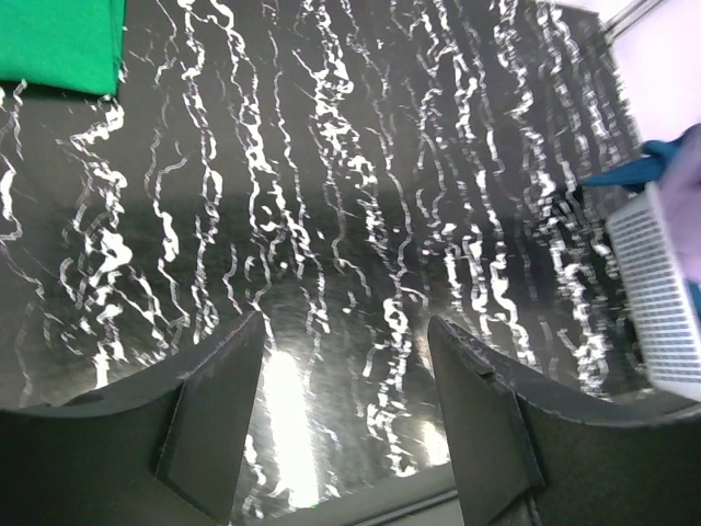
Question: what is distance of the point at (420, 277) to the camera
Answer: 550 millimetres.

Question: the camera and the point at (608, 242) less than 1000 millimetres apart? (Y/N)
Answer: Y.

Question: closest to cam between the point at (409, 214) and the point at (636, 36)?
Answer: The point at (409, 214).

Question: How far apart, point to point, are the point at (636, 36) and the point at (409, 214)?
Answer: 677 millimetres.

